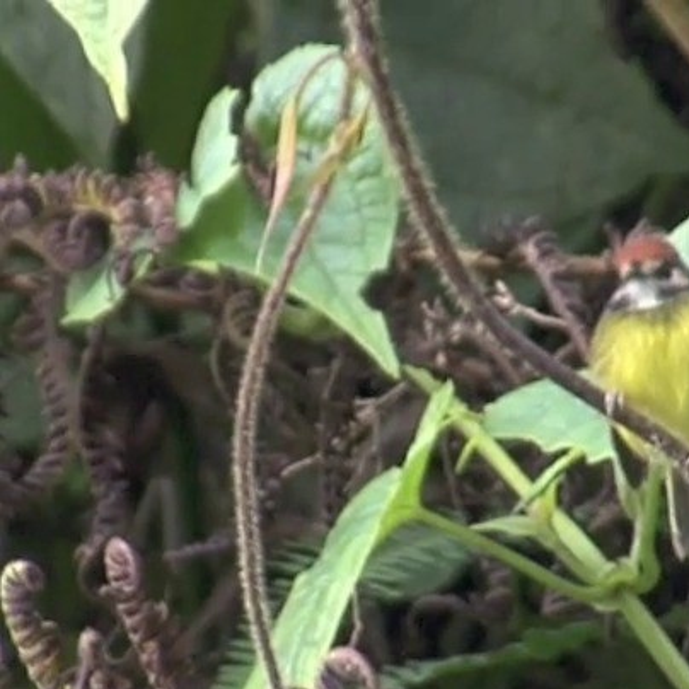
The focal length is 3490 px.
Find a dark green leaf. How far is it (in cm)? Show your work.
Pixel: (341, 217)
Endpoints: (256, 81), (386, 370)
Size in the image = sqrt((386 - 256)**2 + (370 - 81)**2) = 317 px
Actual size ~ 9.3 cm
Distance from the camera = focal length * actual size / size in the image = 3490 * 9.3 / 317 = 102.4 cm
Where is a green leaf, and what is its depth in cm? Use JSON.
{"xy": [343, 565], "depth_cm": 98.2}
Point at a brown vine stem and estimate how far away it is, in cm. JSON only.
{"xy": [248, 437], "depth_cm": 89.1}
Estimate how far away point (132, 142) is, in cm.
131.9
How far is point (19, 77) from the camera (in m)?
1.290
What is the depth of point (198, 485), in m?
1.255
